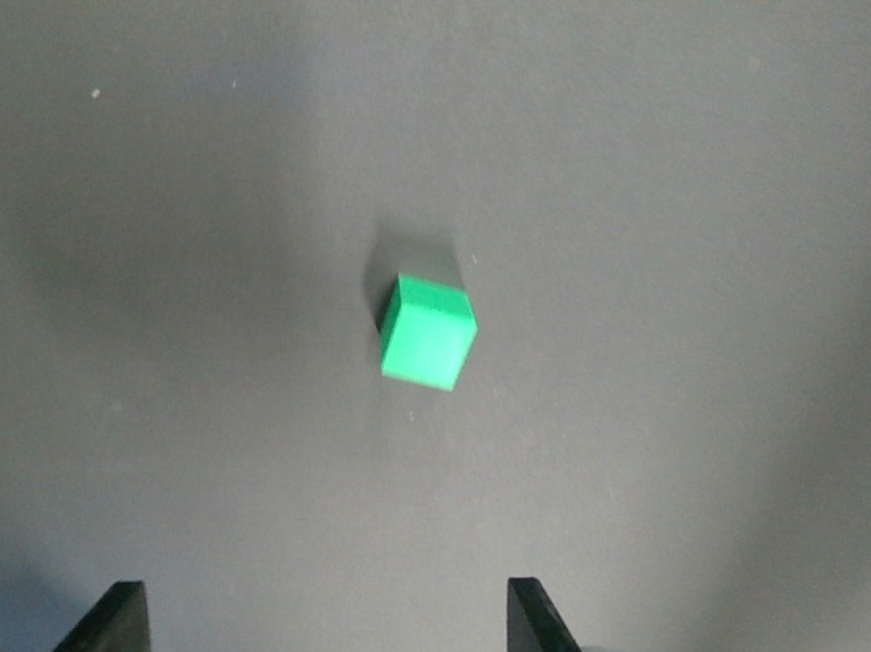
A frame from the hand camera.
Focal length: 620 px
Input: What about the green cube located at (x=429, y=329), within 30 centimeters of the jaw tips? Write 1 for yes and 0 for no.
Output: 1
